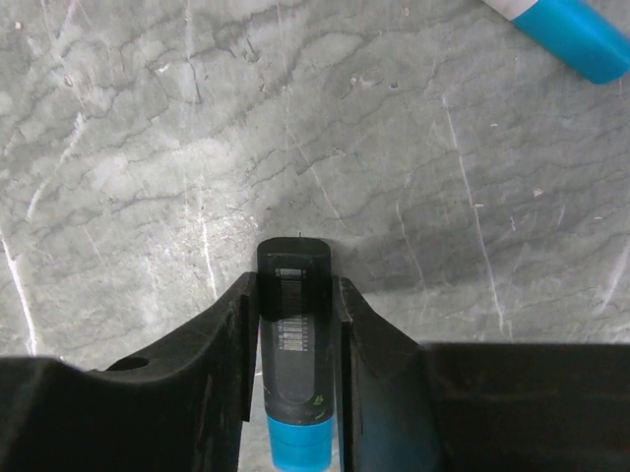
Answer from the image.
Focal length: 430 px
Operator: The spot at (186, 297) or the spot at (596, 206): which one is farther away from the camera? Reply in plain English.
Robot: It's the spot at (186, 297).
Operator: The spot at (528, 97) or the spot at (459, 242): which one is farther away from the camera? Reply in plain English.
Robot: It's the spot at (459, 242).
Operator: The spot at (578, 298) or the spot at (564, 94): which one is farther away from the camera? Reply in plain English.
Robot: It's the spot at (578, 298).
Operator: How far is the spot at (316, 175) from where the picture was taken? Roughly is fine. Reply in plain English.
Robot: About 5 in.
